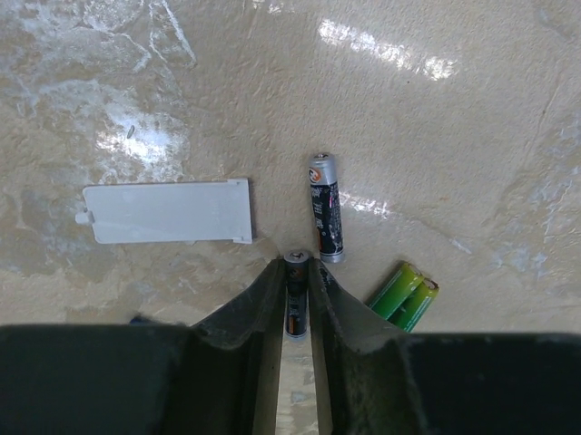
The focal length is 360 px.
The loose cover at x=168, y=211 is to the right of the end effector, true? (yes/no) no
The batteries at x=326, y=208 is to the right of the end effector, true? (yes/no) yes
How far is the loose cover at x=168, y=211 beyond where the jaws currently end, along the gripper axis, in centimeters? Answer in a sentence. Along where the gripper points, the separation between its tips and the loose cover at x=168, y=211 is 1.0 centimeters.
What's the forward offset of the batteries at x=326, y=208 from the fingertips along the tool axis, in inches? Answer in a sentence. Moving straight along its axis, the tool tip reaches the level of the batteries at x=326, y=208 after 0.3 inches.
